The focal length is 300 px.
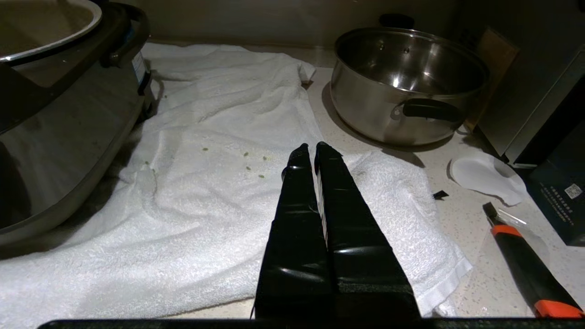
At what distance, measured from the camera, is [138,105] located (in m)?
0.42

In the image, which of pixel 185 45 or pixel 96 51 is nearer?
pixel 96 51

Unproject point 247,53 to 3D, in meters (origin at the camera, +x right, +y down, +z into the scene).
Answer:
(-0.098, -0.238, 0.624)

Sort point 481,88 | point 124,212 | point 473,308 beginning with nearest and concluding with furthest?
point 473,308 < point 124,212 < point 481,88

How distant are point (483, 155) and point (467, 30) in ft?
0.84

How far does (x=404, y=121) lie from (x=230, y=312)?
33.3 centimetres

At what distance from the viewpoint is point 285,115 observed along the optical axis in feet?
1.70

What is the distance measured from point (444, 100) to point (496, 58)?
0.538 ft

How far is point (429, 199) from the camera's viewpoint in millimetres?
309

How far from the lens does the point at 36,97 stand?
0.25m

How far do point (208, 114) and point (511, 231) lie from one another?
46.8cm

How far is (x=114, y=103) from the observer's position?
14.03 inches

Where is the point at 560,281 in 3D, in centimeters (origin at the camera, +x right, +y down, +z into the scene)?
(30.2, 13.1, 33.2)

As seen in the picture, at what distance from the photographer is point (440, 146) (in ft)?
1.61

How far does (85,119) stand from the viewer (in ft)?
1.00

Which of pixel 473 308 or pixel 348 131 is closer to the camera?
pixel 473 308

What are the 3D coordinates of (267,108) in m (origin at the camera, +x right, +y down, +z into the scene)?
(-0.047, -0.100, 0.525)

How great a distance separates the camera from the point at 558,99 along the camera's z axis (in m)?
0.36

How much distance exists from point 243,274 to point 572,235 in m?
0.40

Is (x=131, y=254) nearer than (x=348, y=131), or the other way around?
(x=131, y=254)

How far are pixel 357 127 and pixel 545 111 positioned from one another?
24.6 cm

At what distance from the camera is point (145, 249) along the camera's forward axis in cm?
32.0

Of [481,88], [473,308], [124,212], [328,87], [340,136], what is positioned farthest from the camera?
[328,87]
